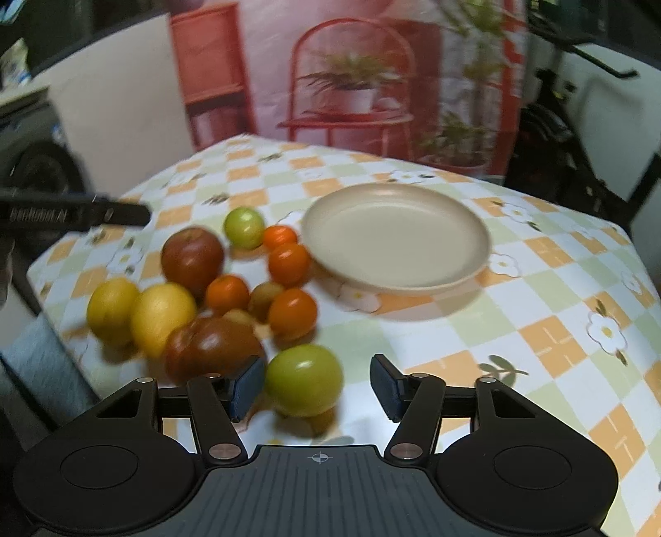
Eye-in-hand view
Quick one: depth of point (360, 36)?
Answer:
That's 698 millimetres.
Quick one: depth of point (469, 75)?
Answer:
That's 809 millimetres.
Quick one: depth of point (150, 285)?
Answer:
That's 298 millimetres.
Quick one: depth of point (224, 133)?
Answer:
That's 848 millimetres.
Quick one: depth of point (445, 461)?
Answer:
That's 51 millimetres.
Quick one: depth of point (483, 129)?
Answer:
That's 961 millimetres.
